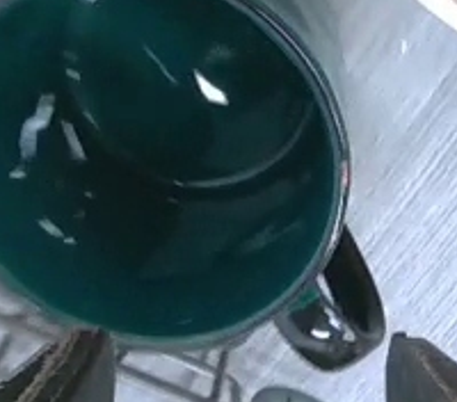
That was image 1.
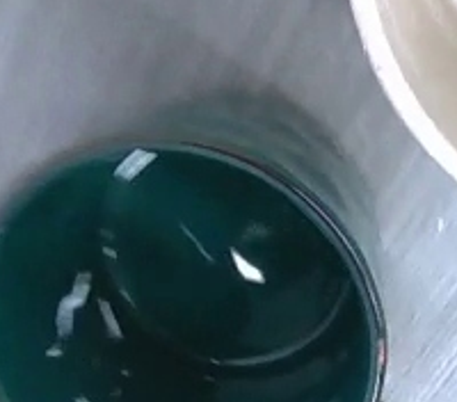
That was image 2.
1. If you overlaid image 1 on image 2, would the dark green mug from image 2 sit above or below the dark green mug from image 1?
below
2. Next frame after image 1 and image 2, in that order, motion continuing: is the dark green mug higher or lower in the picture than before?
lower
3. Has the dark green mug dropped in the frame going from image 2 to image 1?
no
